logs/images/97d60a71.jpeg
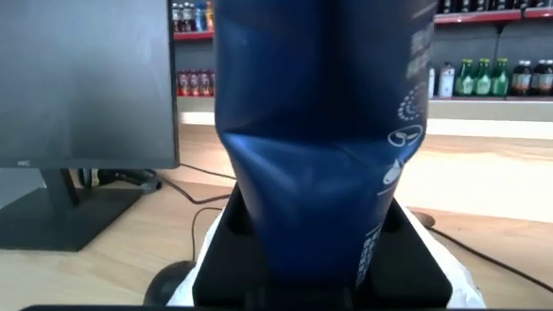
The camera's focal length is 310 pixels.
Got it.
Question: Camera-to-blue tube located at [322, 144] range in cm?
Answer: 5.2 cm

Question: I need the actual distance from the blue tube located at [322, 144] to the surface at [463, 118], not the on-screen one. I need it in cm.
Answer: 42.5 cm

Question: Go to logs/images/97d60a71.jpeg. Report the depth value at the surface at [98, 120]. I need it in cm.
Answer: 46.9 cm

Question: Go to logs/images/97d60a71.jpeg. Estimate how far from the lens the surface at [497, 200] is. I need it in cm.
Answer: 47.2 cm

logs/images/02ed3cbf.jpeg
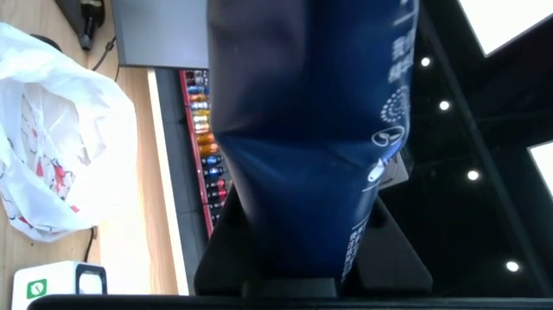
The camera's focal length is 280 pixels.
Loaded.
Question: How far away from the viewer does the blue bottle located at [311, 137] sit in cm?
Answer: 5.2 cm

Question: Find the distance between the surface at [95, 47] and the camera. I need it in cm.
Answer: 80.7 cm

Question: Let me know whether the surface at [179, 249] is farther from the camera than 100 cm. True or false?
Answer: False

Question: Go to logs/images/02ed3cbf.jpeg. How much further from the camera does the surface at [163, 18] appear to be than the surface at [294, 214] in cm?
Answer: 71.1 cm

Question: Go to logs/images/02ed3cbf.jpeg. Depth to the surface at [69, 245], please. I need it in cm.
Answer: 48.3 cm

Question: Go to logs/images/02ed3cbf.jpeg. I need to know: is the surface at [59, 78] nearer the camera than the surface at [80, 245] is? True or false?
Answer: True

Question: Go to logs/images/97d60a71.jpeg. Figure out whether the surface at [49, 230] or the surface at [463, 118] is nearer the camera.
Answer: The surface at [463, 118]

